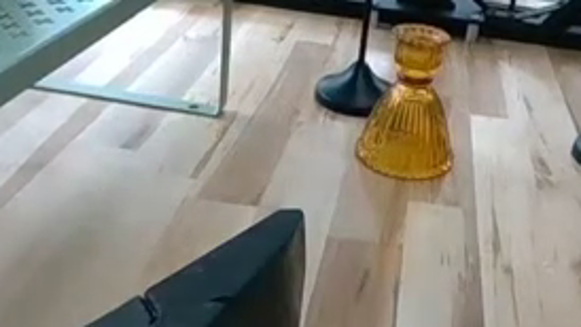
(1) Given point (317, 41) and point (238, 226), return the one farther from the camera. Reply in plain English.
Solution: Point (317, 41) is the more distant one.
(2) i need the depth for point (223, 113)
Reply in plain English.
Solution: It's about 54.9 cm away.
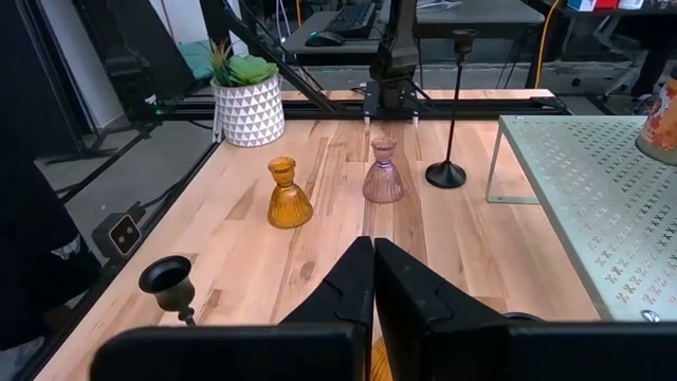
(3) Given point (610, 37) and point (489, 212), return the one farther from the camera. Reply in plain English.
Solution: Point (610, 37) is the more distant one.
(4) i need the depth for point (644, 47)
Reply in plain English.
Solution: It's about 236.5 cm away.
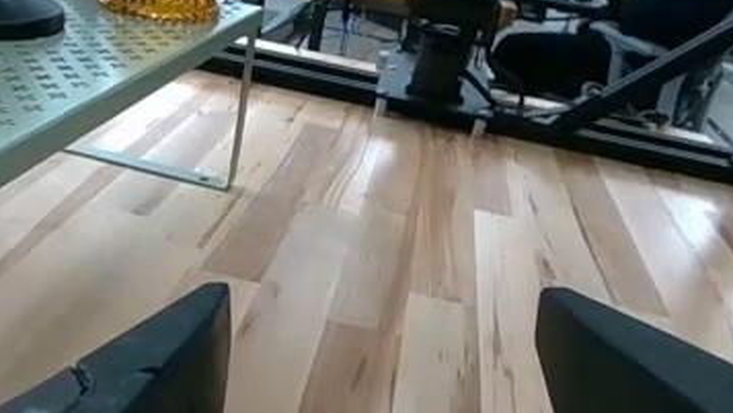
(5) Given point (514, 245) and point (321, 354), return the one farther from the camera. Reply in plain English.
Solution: Point (514, 245) is the more distant one.
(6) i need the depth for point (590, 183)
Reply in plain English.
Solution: It's about 68.2 cm away.
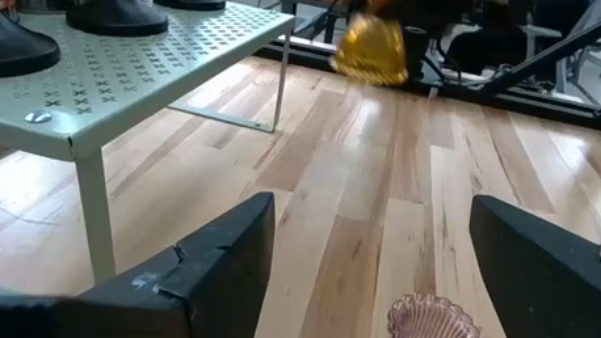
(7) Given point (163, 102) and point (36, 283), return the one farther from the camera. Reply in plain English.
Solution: Point (36, 283) is the more distant one.
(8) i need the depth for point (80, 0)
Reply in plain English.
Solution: It's about 36.1 cm away.
